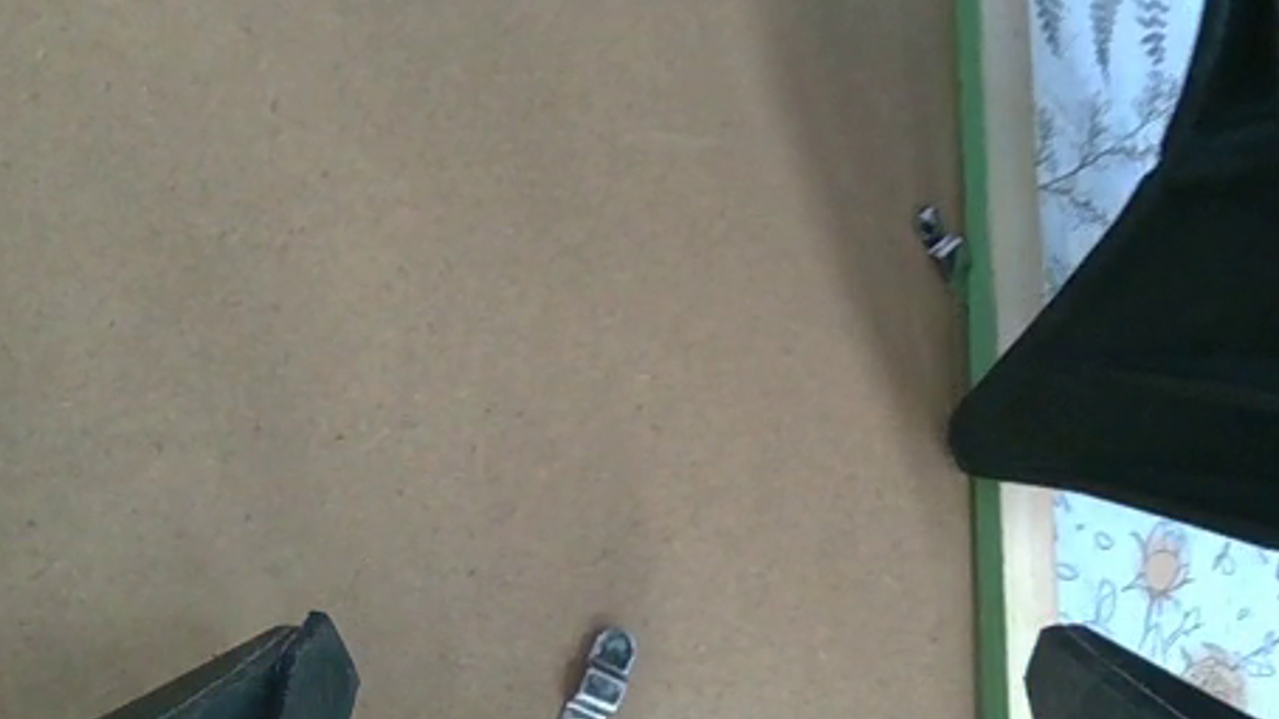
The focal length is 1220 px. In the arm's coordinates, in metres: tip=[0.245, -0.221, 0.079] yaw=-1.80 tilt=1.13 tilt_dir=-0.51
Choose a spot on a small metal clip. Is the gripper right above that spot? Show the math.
Small metal clip: pixel (593, 706)
Going straight down, the gripper lands at: (499, 654)
Offset right in the image ≈ 0.016 m
Offset up in the image ≈ -0.009 m
Image right, in the arm's axes = (cos(yaw), sin(yaw)) = (cos(-1.80), sin(-1.80)) = (-0.227, -0.974)
Image up, in the arm's axes = (-sin(yaw), cos(yaw)) = (0.974, -0.227)
Move = offset right × image right + offset up × image up = 0.016 × (-0.227, -0.974) + (-0.009) × (0.974, -0.227) = (-0.012, -0.014) m
Target = tip + move = (0.245, -0.221) + (-0.012, -0.014) = (0.233, -0.235) m
Distance to move = √((-0.012)² + (-0.014)²) = 0.018 m
Lined up (within 0.02 m)? 0.018 < 0.02, so yes
